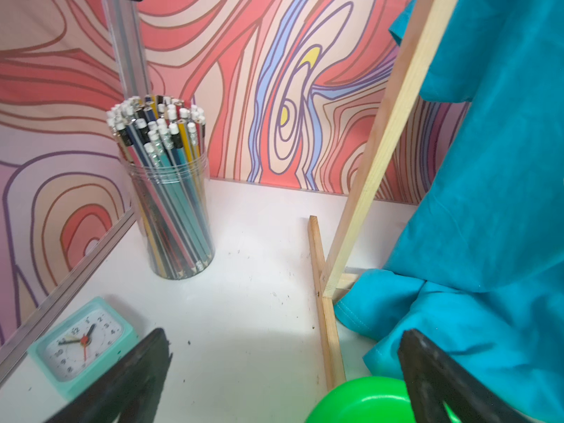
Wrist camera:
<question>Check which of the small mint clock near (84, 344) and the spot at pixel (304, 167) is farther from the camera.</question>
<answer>the spot at pixel (304, 167)</answer>
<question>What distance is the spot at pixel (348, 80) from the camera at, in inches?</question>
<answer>about 16.7 inches</answer>
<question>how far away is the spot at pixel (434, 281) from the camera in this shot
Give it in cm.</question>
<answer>about 27.5 centimetres</answer>
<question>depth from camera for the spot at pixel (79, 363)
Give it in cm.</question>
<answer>about 19.9 centimetres</answer>
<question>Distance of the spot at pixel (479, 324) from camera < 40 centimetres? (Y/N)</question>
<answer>Y</answer>
